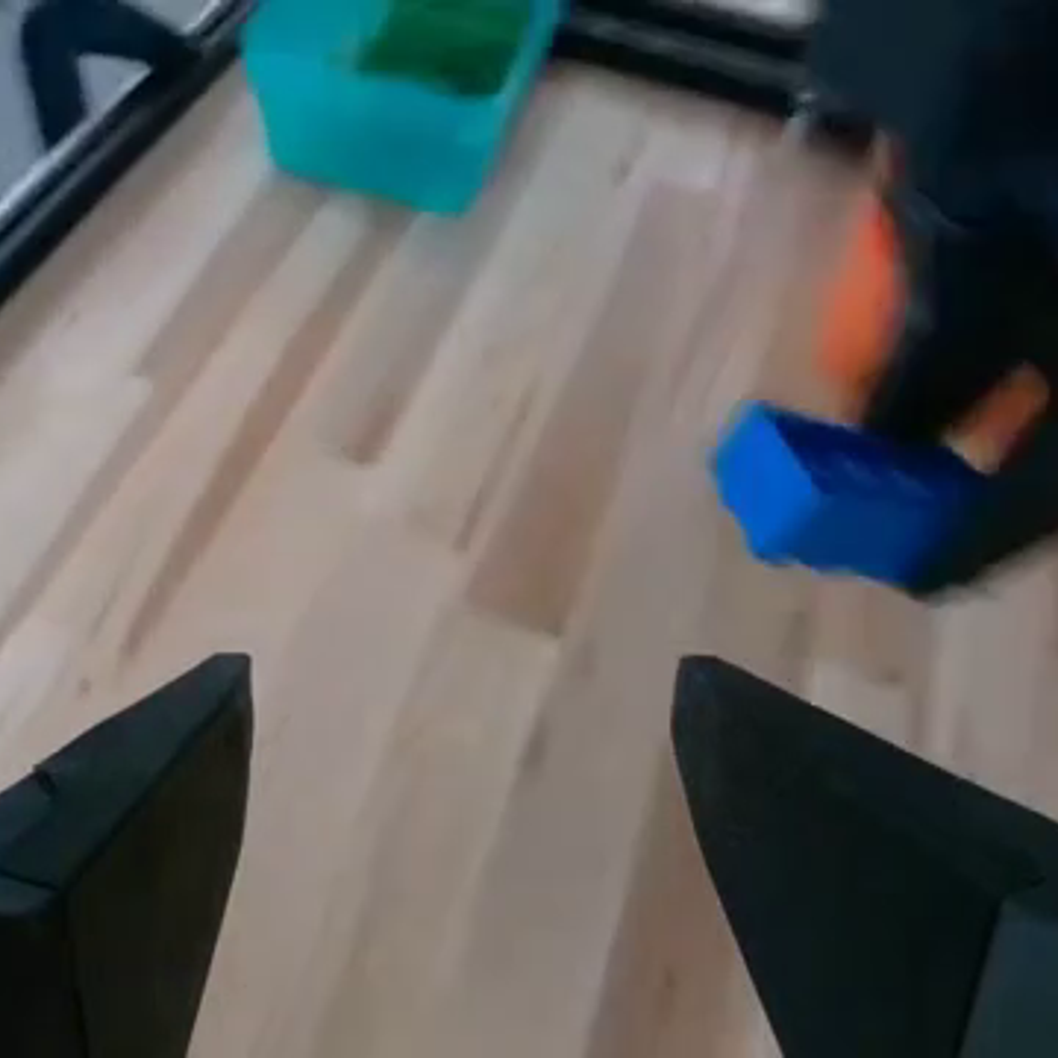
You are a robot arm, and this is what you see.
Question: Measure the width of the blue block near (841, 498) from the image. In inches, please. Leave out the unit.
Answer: 1.2

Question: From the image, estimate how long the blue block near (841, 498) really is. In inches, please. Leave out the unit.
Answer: 1.9

